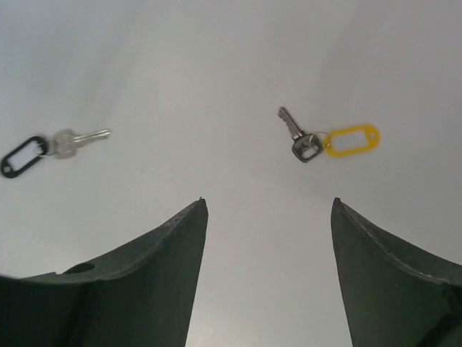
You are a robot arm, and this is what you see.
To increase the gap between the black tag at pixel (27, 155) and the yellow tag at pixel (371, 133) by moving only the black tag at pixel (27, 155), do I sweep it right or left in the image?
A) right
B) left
B) left

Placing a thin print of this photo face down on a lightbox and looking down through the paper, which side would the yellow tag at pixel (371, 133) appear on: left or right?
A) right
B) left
B) left

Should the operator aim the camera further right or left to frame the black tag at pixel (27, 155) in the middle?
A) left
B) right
A) left

